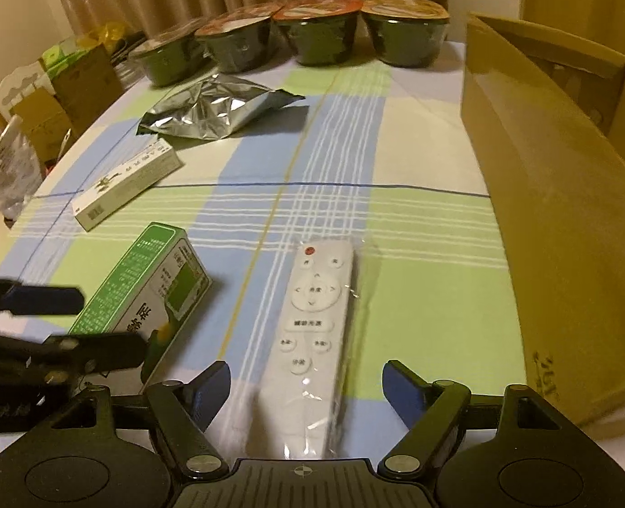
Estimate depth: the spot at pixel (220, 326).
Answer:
Estimated at 21.1cm.
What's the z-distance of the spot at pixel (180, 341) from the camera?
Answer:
Around 20.7cm.
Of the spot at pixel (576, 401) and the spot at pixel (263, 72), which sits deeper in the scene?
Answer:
The spot at pixel (263, 72) is more distant.
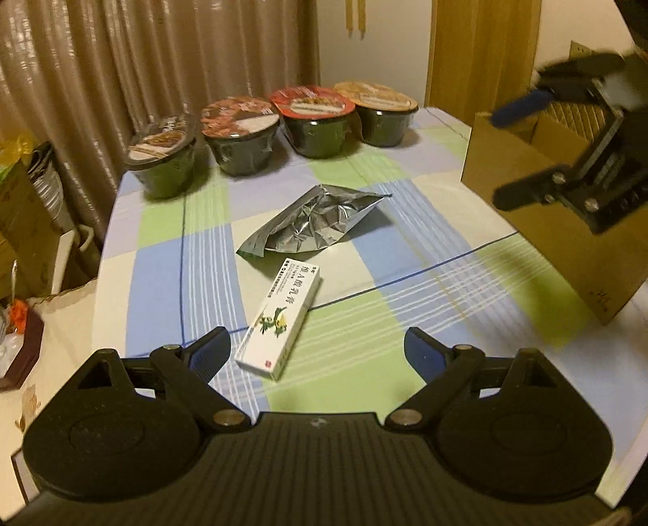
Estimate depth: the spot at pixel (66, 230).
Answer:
Estimated at 101.9cm.
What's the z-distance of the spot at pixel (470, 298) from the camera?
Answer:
Around 30.6cm.
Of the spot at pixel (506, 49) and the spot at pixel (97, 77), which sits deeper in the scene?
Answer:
The spot at pixel (97, 77) is more distant.
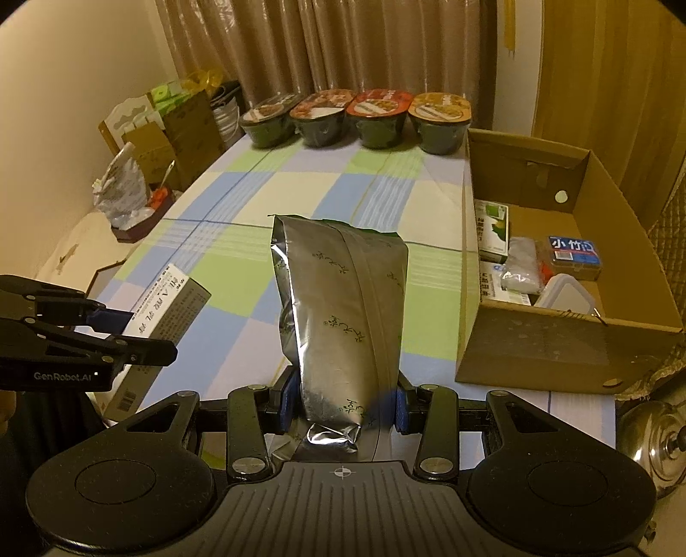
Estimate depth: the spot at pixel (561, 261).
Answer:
Estimated at 32.5cm.
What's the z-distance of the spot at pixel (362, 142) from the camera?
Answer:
Around 61.2cm.
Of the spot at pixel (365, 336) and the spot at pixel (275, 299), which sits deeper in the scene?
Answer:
The spot at pixel (275, 299) is more distant.
